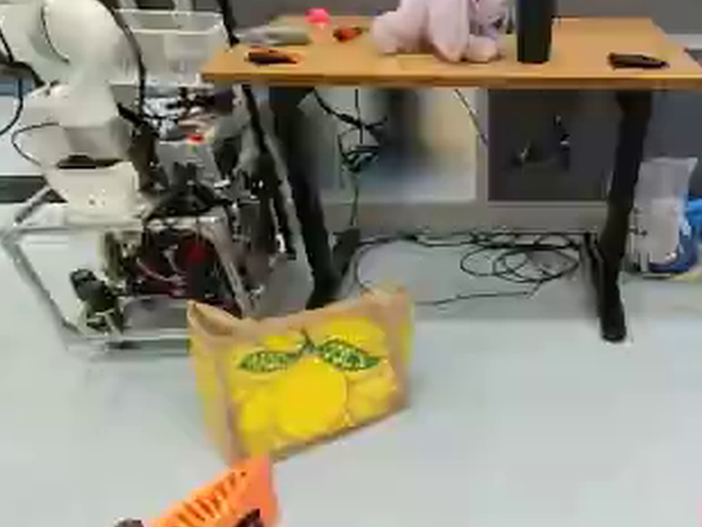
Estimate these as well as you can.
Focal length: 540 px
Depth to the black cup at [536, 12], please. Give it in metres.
1.185
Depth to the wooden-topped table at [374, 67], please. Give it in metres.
1.273
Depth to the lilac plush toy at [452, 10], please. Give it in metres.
1.202
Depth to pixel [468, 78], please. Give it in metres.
1.184
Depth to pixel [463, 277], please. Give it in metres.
1.800
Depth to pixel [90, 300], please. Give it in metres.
1.621
